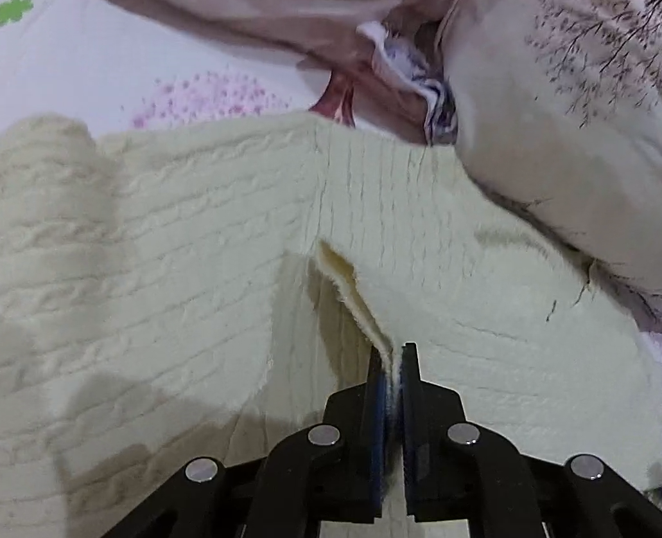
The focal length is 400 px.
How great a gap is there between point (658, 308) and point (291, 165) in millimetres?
459

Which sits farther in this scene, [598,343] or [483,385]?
[598,343]

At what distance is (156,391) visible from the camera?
4.36 inches

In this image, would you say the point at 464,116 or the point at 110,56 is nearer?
the point at 110,56

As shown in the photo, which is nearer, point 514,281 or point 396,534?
point 396,534

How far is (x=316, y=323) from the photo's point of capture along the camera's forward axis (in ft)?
0.508

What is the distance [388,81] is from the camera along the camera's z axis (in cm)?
21.4

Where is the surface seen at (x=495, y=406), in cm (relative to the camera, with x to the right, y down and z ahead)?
(8.3, 7.3, 18.4)

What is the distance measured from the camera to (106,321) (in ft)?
0.355

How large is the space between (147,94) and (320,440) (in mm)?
162

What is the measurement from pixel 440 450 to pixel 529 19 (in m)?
0.214

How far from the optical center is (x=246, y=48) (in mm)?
195

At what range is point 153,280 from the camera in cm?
12.6

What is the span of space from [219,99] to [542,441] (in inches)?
9.95

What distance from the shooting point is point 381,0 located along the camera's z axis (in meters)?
0.190

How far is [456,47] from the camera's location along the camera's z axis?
0.669ft

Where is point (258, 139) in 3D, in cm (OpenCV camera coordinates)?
(-3.4, -5.8, 17.2)
